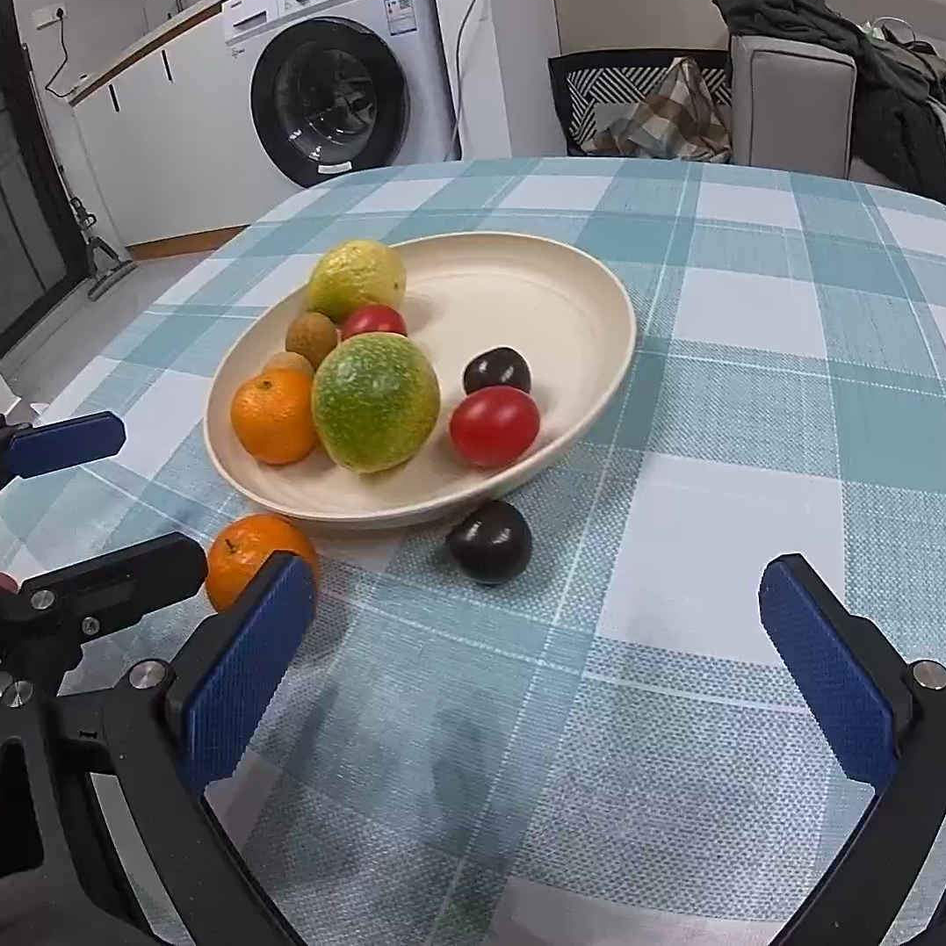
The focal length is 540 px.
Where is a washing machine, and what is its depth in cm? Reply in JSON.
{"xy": [338, 77], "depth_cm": 124.5}
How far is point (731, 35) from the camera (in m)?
0.840
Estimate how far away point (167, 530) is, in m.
0.195
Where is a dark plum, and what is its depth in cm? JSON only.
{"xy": [489, 540], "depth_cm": 15.7}
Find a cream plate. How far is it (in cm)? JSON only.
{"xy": [540, 297], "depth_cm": 27.2}
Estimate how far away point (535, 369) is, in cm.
23.7
